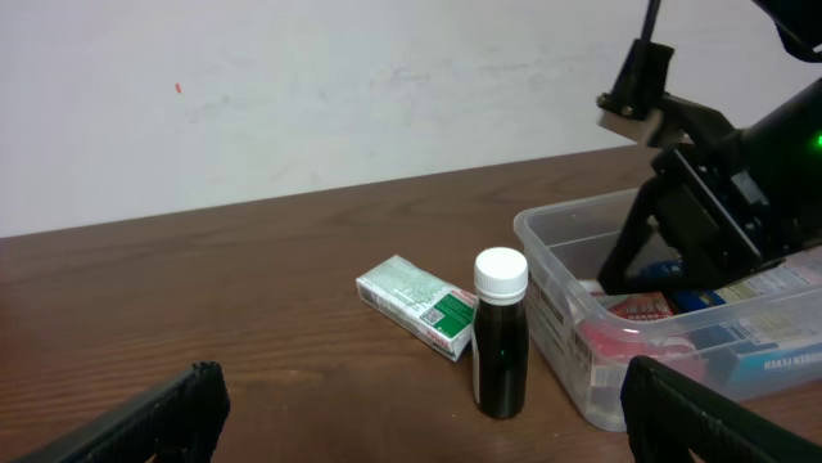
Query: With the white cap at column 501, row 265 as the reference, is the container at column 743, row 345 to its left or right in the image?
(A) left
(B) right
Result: B
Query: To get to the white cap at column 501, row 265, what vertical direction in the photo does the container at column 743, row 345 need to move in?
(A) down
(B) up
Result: B
